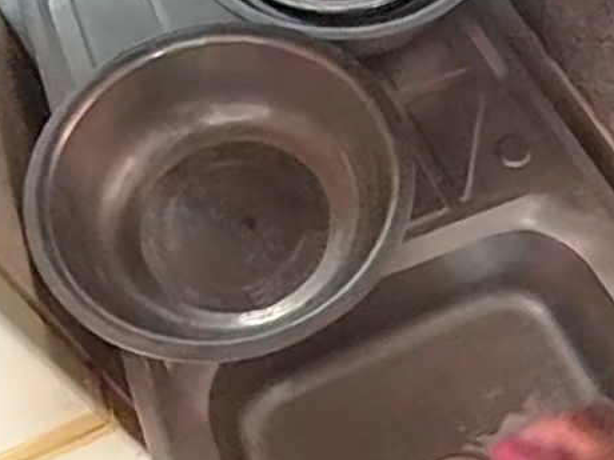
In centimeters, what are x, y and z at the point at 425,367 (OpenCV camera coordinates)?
(13.6, 15.6, 87.0)

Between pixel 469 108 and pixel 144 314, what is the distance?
41.1cm

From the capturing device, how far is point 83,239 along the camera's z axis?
2.297ft

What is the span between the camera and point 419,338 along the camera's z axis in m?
0.874

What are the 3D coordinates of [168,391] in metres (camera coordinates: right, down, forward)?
(-0.122, 0.144, 0.700)

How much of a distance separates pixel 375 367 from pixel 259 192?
24.2cm

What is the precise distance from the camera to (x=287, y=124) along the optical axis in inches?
30.68

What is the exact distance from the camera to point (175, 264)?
2.526ft

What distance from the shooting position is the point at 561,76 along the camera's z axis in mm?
841

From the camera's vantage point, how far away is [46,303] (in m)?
0.649

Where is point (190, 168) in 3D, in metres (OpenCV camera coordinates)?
(-0.126, -0.068, 0.841)

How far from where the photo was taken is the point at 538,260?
2.748 feet

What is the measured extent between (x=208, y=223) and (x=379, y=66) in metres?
0.272

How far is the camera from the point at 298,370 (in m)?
0.852

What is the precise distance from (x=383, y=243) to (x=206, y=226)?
0.213m

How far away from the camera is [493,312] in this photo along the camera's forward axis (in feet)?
2.843

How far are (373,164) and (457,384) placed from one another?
28.9 centimetres
